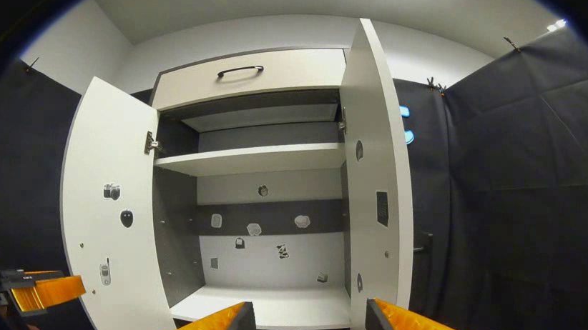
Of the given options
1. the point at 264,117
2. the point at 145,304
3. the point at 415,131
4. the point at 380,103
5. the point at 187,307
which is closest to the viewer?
the point at 380,103

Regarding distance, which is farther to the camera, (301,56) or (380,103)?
(301,56)

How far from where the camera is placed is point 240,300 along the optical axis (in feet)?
1.828

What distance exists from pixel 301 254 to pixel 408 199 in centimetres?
62.5

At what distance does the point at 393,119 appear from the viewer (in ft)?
0.717

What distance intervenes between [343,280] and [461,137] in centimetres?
97.4

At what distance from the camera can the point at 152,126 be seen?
1.650 feet

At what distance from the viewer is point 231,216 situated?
0.771 metres

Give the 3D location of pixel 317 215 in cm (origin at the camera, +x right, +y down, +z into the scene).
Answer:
(8.2, 19.5, 76.4)

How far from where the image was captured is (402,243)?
0.188 metres

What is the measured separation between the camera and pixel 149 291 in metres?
0.369

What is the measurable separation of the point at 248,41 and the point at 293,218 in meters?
1.363

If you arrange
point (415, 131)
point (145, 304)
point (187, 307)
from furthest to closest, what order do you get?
point (415, 131) → point (187, 307) → point (145, 304)

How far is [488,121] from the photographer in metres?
0.749

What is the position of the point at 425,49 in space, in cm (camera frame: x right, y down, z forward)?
(98.3, -109.0, 136.6)

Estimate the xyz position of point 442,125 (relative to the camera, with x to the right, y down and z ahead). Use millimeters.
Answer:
(816, -290, 1078)

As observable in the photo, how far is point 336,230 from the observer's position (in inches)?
29.40

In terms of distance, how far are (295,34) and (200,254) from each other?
1595 mm

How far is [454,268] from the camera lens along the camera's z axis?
2.674 ft

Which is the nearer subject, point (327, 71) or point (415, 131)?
point (327, 71)

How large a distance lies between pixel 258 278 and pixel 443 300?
3.207ft

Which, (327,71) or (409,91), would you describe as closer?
(327,71)

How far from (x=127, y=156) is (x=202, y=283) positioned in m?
0.578
